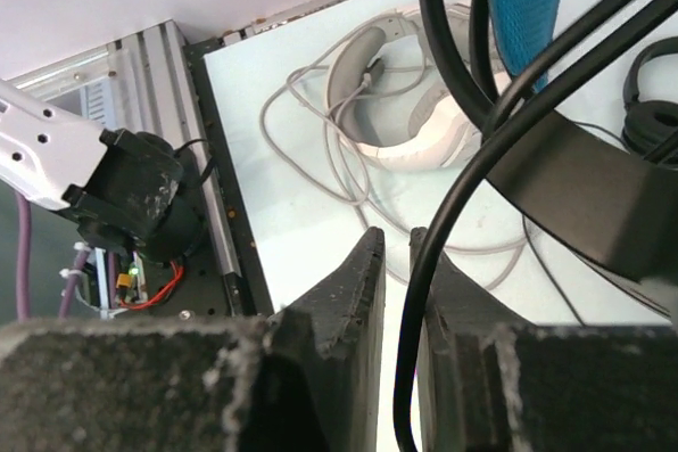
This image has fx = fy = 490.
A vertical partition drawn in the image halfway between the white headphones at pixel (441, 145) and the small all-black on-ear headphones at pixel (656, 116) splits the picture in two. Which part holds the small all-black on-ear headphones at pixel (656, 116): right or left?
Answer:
right
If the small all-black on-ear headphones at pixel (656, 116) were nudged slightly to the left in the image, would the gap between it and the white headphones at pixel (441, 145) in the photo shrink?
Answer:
yes
